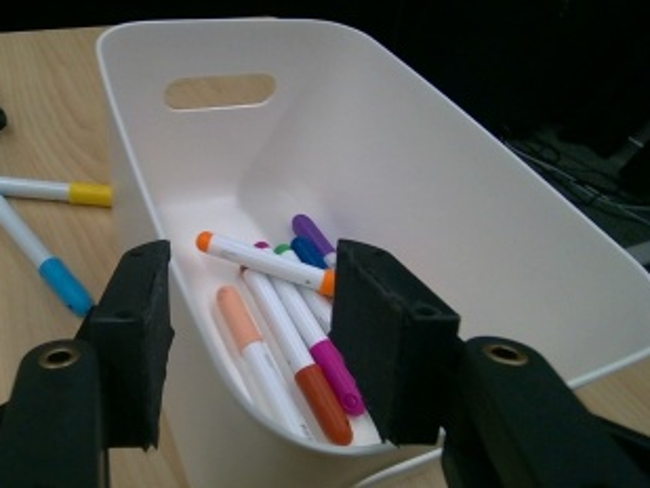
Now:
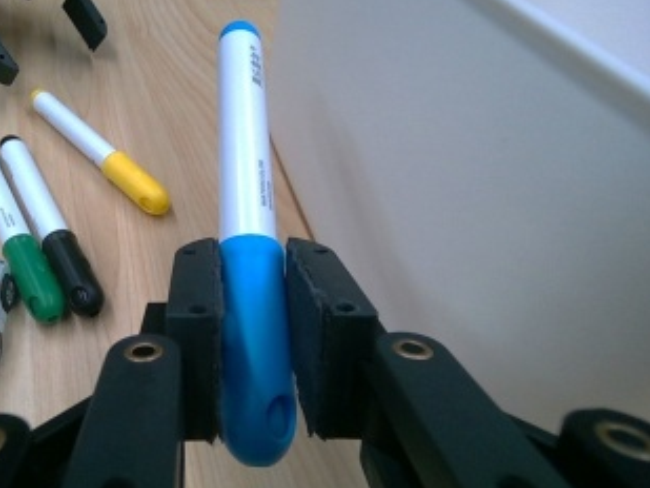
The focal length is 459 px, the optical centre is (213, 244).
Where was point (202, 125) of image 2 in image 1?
[64, 230]
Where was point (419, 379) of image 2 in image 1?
on the gripper
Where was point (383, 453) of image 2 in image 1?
on the gripper
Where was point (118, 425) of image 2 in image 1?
on the gripper
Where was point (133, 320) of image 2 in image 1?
out of view
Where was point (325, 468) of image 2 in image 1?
out of view
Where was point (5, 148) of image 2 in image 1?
out of view
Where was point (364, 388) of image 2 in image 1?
on the gripper
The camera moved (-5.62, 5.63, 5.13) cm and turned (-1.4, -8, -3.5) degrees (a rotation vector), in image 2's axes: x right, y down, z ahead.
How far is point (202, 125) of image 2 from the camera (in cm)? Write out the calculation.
In image 1: (64, 230)
Lens distortion: small
Without the rotation = (64, 230) rotated by (1.4, 8, 3.5) degrees = (133, 213)
Disparity in y = 213 - 125 = 88 px
Pixels from centre = 213 - 244 = -31 px
Depth = (focal length × move down - pixels from centre × move ahead) / disparity = (459 × 5.63 - (-31) × 5.13) / 88 = (2584.17 - (-159.03)) / 88 = 2743.2 / 88 = 31.2 cm
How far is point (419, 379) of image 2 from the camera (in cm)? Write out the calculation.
In image 1: it moves with the camera, so can't triangulate
Estimated depth ≈ 6.1 cm
